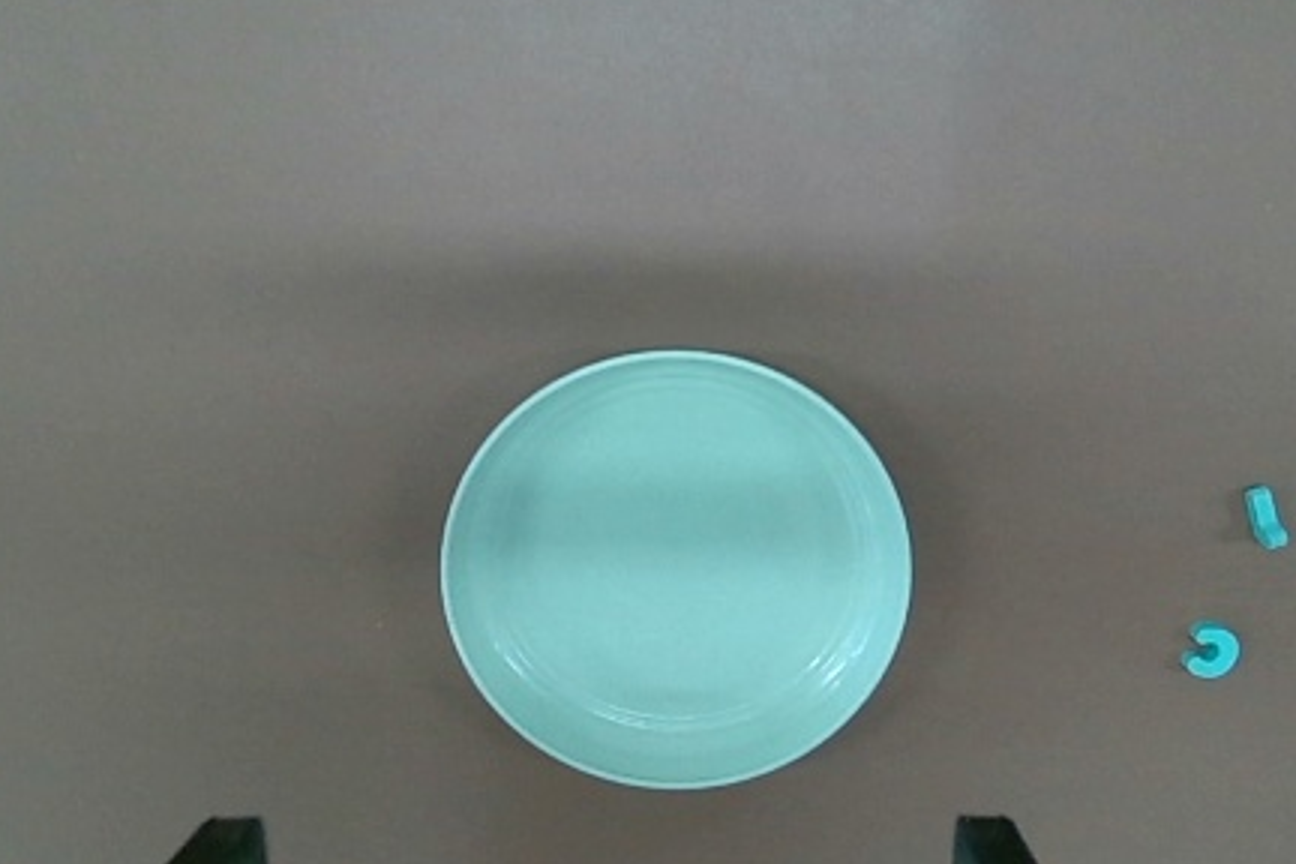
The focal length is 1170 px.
check: width of the green plate seen at [673, 532] < 17 inches?
yes

Where along the depth axis is the green plate seen at [673, 532], counting from the camera? Use inches. Reply in plain English.
Somewhere near 20 inches.

